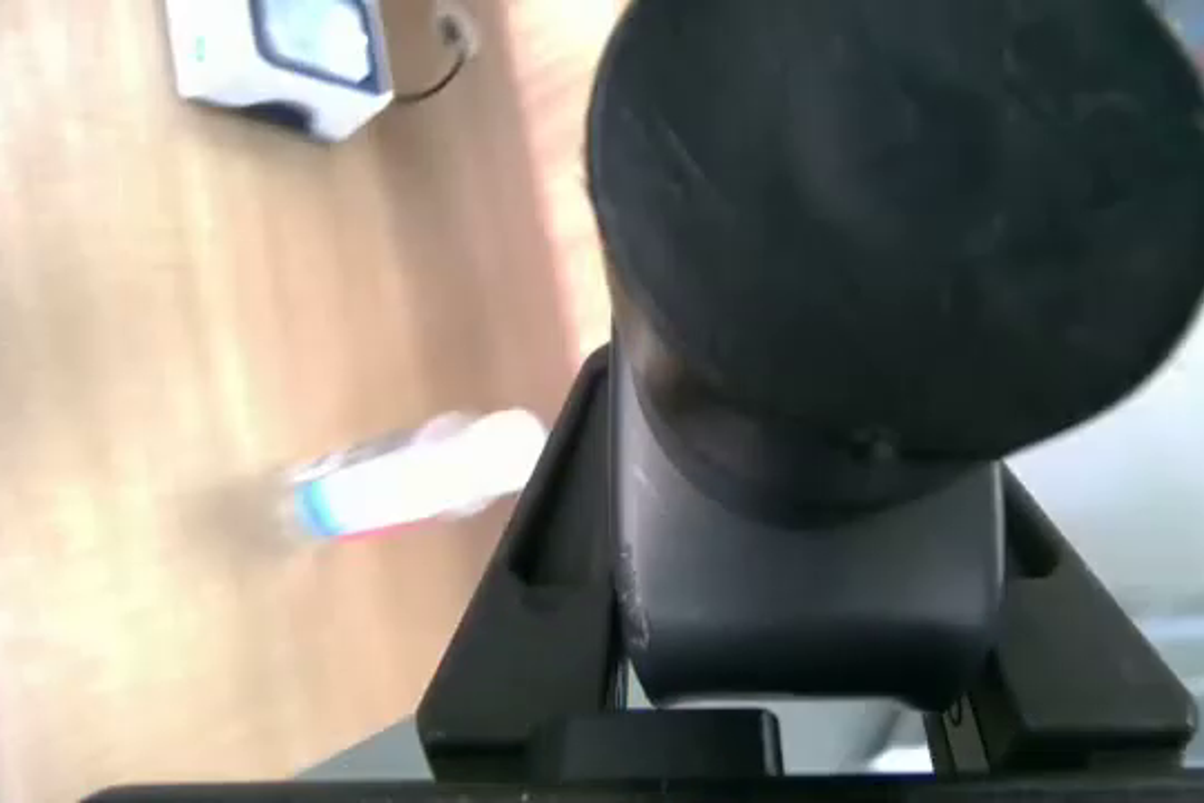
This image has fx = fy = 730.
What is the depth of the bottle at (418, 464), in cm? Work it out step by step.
Real size: about 4.7 cm
Edge pixels: (412, 430), (428, 520)
Apparent size = sqrt((428 - 412)^2 + (520 - 430)^2) = 91 px
Depth = focal length * real size / apparent size = 730 * 4.7 / 91 = 37.7 cm
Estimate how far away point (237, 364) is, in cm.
46.7
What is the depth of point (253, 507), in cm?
45.4
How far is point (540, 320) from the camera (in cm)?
75.1
